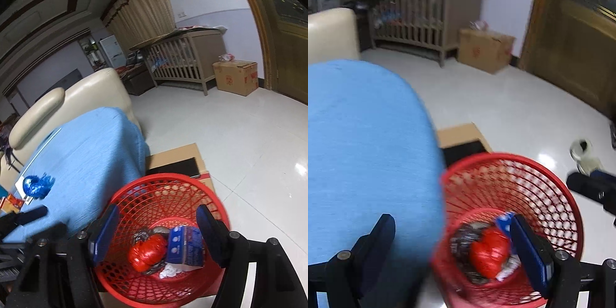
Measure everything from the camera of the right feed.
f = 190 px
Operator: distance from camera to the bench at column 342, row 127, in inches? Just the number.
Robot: 9.7
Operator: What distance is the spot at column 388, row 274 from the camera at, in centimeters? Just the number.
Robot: 13.5
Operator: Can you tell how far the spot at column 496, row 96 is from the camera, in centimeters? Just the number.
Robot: 151.4
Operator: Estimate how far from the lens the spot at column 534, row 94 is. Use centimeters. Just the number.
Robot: 164.7
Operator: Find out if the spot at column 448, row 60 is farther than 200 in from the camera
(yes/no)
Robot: No.
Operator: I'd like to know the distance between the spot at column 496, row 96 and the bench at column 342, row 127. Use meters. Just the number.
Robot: 1.416
